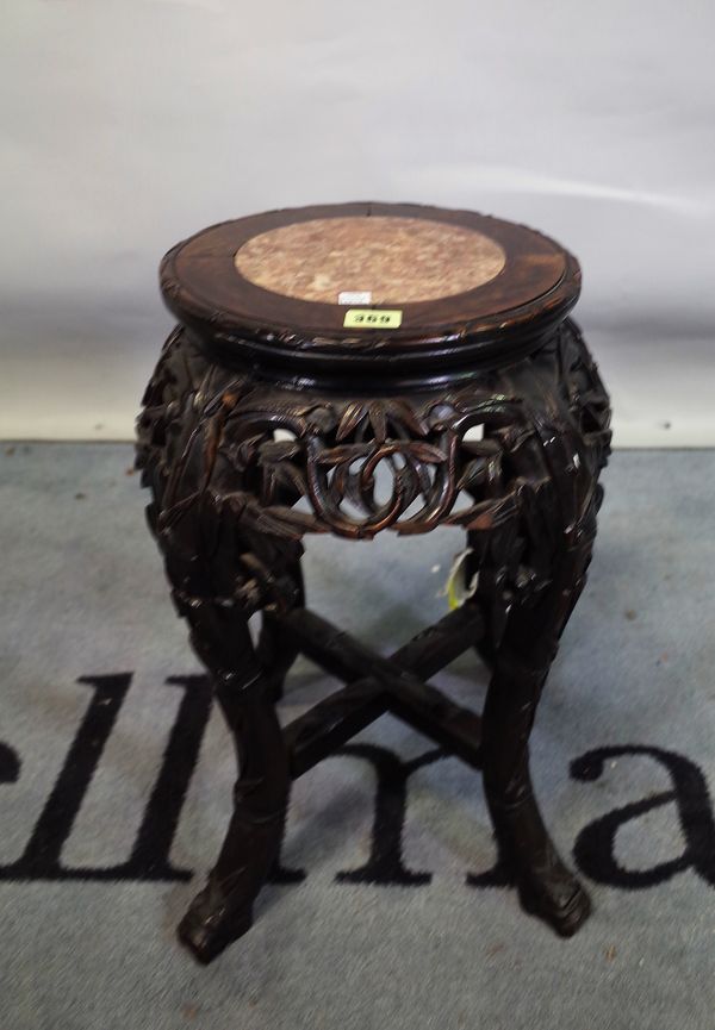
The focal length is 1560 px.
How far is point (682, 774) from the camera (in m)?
1.432
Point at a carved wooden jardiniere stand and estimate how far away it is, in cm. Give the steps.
Pixel: (317, 448)
Endpoints: (246, 924), (371, 204)
Apparent size = √((371 - 246)² + (924 - 204)²) = 731 px
Actual size ≈ 52.5 cm
Distance from the camera = focal length × actual size / apparent size = 1560 × 52.5 / 731 = 112.0 cm
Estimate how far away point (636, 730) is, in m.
1.484
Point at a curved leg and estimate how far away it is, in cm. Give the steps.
Pixel: (511, 746)
Endpoints: (529, 910), (594, 513)
Apparent size = √((594 - 529)² + (910 - 513)²) = 402 px
Actual size ≈ 32.6 cm
Distance from the camera = focal length × actual size / apparent size = 1560 × 32.6 / 402 = 126.5 cm
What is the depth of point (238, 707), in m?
1.204
